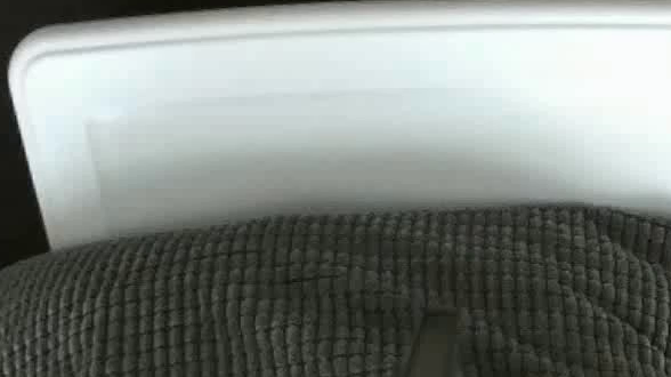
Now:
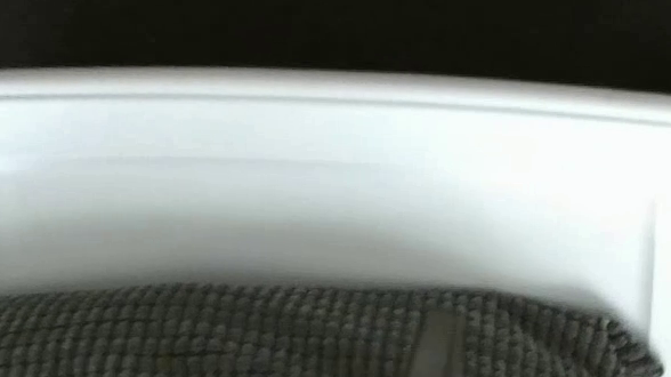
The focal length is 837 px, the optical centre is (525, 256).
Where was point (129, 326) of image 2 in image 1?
[243, 257]
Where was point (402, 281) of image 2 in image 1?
[490, 200]
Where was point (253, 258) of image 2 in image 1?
[347, 187]
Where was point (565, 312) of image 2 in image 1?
[650, 220]
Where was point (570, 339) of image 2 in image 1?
[656, 245]
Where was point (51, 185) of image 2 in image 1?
[152, 130]
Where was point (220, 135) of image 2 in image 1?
[309, 70]
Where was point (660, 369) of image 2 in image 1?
out of view
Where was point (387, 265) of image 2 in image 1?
[475, 186]
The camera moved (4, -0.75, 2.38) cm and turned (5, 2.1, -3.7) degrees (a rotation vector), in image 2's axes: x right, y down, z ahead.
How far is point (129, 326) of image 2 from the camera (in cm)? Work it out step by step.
Match in image 1: (243, 257)
Lens distortion: small
Without the rotation = (243, 257) rotated by (-5, -2.1, 3.7) degrees = (206, 311)
Disparity in x = 206 - 129 = 77 px
Pixels from centre = 206 - 525 = -319 px
Depth = (focal length * move right - pixels from centre * move ahead) / disparity = (837 * 4 - (-319) * 2.38) / 77 = (3348 - (-759.22)) / 77 = 4107.22 / 77 = 53.3 cm
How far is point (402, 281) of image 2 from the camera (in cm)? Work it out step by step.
Match in image 1: (490, 200)
Lens distortion: small
Without the rotation = (490, 200) rotated by (-5, -2.1, 3.7) degrees = (461, 270)
Disparity in x = 461 - 402 = 59 px
Pixels from centre = 461 - 525 = -64 px
Depth = (focal length * move right - pixels from centre * move ahead) / disparity = (837 * 4 - (-64) * 2.38) / 59 = (3348 - (-152.32)) / 59 = 3500.32 / 59 = 59.3 cm
